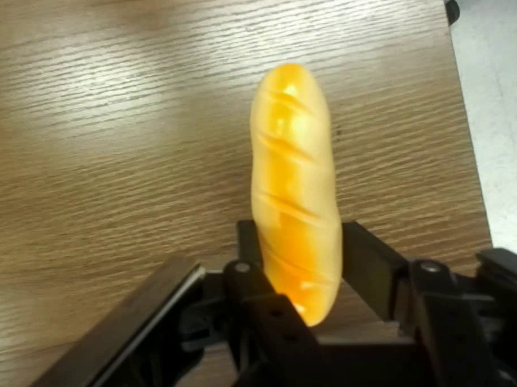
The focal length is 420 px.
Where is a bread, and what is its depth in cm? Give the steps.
Pixel: (293, 163)
Edge pixels: (251, 200), (336, 191)
Size in pixels = √((336 − 251)² + (200 − 191)²) = 85 px
Physical size ≈ 3.4 cm
Distance from the camera = focal length × physical size ÷ size in pixels = 420 × 3.4 ÷ 85 = 16.8 cm
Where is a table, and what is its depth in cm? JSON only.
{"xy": [95, 180], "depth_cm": 24.5}
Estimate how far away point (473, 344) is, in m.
0.09
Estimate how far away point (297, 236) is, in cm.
15.8
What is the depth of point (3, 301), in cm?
25.2
